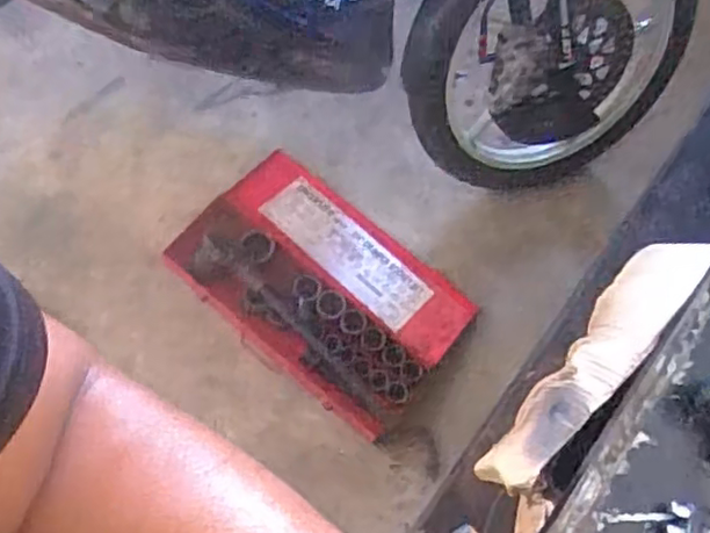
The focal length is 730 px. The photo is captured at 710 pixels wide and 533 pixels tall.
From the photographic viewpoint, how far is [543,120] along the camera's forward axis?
4.964 feet

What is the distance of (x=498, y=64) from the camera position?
1.335 metres

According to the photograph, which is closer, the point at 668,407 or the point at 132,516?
the point at 132,516

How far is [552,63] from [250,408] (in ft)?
2.797

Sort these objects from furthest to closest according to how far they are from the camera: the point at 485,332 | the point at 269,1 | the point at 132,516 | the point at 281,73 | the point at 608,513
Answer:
the point at 485,332, the point at 281,73, the point at 269,1, the point at 608,513, the point at 132,516

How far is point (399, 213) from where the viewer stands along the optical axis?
5.108 feet

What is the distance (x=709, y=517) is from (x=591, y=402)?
0.976 ft

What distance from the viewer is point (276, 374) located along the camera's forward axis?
130.9 cm

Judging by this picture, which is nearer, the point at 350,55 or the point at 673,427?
the point at 673,427

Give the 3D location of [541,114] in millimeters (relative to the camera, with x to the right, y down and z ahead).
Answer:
(371, -301, 1501)

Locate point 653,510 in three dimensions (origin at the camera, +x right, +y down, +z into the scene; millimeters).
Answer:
(200, 165, 498)

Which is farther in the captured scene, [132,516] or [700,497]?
[700,497]

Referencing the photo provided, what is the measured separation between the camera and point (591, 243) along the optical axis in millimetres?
1586

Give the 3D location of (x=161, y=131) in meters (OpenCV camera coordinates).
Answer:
(-0.431, -0.295, 1.618)

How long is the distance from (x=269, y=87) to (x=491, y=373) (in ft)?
2.428

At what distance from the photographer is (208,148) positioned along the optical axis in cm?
157.9

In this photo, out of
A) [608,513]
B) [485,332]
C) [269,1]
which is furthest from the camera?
[485,332]

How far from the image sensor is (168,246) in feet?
4.462

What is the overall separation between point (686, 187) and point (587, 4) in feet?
1.248

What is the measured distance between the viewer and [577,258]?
62.55 inches

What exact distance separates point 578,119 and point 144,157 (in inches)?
36.83

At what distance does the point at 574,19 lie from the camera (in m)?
1.379

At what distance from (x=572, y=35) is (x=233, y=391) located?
0.908m
